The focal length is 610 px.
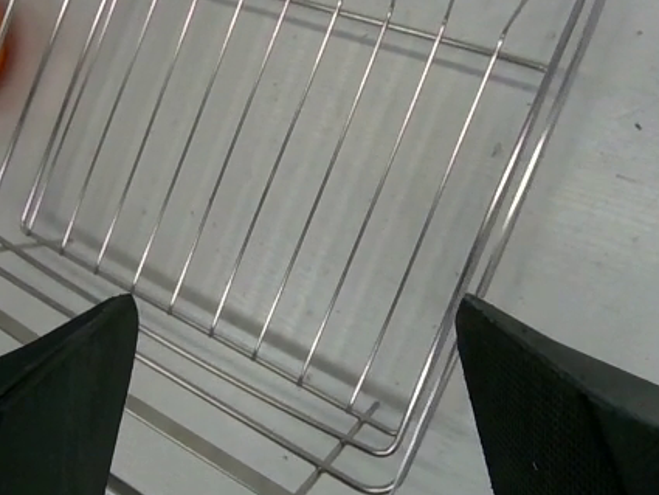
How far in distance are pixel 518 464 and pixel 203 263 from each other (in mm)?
286

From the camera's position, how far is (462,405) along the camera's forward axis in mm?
318

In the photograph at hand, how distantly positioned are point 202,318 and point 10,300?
0.16 metres

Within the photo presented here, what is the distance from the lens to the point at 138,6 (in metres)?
0.40

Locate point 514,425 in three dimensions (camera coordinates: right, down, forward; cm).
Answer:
(3.4, 3.3, 11.5)

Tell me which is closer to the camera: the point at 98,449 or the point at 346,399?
the point at 98,449

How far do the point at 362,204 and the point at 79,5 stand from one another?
10.19 inches

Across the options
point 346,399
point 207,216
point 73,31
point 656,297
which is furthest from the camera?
point 73,31

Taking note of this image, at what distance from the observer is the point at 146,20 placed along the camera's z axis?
1.301 ft

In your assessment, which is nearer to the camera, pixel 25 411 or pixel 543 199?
pixel 25 411

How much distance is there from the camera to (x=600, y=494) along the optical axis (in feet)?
0.27

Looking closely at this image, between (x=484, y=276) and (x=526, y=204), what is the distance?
0.04 metres

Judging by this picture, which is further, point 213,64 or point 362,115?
point 213,64

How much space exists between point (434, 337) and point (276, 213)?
0.376 feet

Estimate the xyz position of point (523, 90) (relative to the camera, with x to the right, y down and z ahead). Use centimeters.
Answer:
(10.0, -8.1, 31.7)

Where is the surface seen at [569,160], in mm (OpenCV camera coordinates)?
(120, -44, 309)

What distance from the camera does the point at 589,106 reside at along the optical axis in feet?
1.00

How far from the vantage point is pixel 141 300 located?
388mm

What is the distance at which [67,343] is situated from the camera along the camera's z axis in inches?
4.26

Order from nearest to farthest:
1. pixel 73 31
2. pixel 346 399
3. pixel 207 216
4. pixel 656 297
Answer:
pixel 656 297
pixel 346 399
pixel 207 216
pixel 73 31

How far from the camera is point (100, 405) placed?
0.12 meters

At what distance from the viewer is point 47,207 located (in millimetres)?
419

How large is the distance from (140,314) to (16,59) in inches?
8.69
